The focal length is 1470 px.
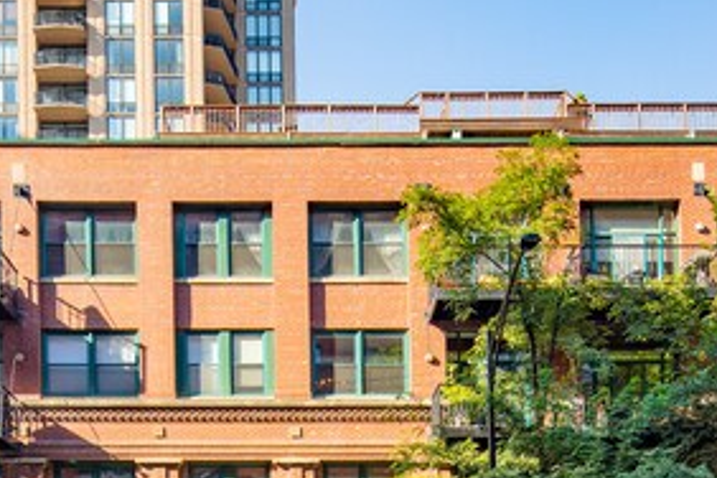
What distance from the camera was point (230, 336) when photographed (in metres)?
33.9

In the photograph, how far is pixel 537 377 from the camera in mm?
28445

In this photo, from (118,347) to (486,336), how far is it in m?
9.46

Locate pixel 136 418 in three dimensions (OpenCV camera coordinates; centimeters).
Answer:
(-504, 406, 3291)

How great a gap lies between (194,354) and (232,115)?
7.10 meters

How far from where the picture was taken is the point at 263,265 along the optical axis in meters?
34.4

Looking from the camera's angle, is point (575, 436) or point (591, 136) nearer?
point (575, 436)

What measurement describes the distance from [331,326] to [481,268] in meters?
4.15

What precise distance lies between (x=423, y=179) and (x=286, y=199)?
3.21 m

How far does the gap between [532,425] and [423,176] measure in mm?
8631

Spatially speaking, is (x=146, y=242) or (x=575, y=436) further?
(x=146, y=242)

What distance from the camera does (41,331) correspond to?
3317 centimetres

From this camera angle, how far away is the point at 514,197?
92.5 ft

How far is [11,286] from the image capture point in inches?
1292

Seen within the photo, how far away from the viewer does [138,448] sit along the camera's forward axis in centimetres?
3277

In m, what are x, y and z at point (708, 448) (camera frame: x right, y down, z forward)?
(6.61, 4.00, 28.43)

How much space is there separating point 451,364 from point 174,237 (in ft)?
25.1

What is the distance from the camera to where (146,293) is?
33.6 m

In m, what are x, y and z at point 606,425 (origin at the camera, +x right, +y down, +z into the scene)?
(4.60, 3.49, 27.76)

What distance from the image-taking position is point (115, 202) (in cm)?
3395

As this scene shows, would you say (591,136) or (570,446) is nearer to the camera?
(570,446)
